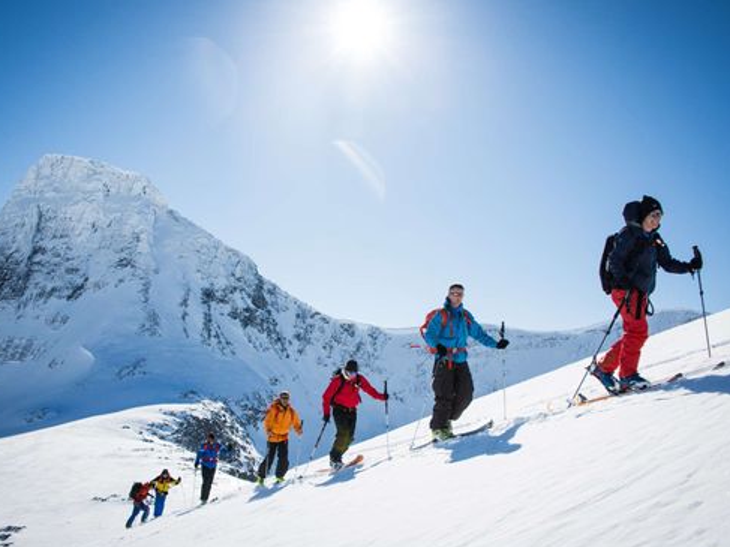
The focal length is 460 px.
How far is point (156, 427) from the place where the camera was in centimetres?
3853

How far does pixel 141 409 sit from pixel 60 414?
2214cm

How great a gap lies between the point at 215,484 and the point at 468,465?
1996 cm

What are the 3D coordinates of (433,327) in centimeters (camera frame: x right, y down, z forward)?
(111, 87, 743)

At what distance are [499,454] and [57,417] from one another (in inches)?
2624

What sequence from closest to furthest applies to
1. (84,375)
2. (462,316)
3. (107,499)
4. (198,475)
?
(462,316) → (107,499) → (198,475) → (84,375)

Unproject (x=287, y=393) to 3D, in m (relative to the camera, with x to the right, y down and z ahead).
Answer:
(-1.71, 2.63, 10.04)

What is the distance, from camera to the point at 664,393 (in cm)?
519

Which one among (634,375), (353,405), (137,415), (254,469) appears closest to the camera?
(634,375)

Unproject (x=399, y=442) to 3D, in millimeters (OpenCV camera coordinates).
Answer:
(792, 3914, 10657)

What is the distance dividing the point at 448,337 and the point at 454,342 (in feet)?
0.39

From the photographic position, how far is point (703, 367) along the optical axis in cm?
622

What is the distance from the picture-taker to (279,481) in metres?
9.37

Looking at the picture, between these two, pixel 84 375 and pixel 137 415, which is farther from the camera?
pixel 84 375

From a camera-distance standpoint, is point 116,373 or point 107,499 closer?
point 107,499

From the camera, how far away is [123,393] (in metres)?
63.5

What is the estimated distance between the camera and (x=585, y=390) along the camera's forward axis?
29.2 ft

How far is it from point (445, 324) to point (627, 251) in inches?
109

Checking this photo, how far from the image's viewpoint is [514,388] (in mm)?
16394

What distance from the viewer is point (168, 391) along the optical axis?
67.1m

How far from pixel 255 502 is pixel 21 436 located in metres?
32.8

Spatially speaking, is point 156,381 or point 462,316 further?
point 156,381

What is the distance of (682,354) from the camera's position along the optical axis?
9.21m
